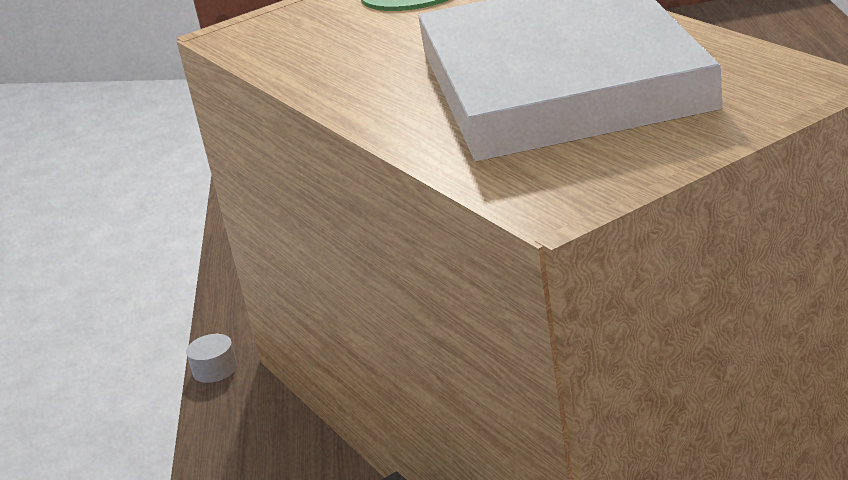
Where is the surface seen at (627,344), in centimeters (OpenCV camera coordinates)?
(12.0, 6.2, 78.1)

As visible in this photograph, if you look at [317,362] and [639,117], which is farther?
[317,362]

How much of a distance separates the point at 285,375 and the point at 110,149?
98.69 inches

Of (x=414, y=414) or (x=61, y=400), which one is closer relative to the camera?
(x=414, y=414)

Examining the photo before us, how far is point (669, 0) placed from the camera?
191.3 cm

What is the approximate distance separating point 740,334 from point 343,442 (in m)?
0.429

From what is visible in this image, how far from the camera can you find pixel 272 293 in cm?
116.3

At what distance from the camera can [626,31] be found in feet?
2.937

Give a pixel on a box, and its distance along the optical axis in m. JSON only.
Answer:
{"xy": [564, 70], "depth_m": 0.854}

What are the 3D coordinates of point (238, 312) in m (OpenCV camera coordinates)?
(-0.191, 0.075, 1.366)

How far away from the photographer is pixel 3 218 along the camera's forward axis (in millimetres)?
3322

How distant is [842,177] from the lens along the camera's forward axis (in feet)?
2.744

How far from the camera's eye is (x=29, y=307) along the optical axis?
2.903 metres

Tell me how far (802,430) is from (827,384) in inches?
1.41

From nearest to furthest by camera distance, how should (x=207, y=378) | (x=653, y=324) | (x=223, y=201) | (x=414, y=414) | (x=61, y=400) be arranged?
(x=653, y=324)
(x=414, y=414)
(x=223, y=201)
(x=207, y=378)
(x=61, y=400)

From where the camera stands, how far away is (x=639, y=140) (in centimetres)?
82.1

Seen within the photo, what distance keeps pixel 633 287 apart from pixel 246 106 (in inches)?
15.54

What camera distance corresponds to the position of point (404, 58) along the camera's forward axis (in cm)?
100.3
